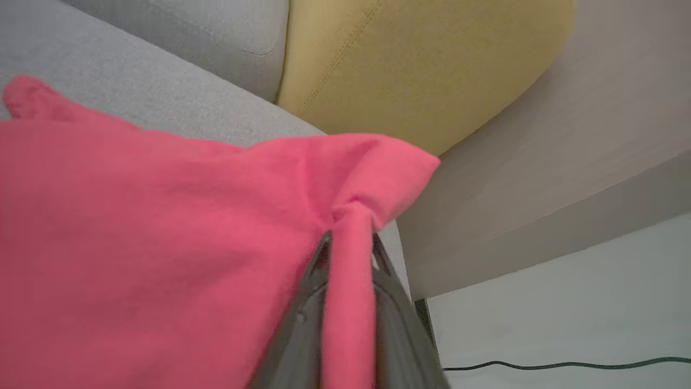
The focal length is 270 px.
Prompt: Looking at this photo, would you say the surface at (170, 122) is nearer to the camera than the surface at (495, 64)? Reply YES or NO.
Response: YES.

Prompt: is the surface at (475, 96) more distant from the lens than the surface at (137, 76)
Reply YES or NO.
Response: YES.

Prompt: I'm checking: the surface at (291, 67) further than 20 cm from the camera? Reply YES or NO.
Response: YES.

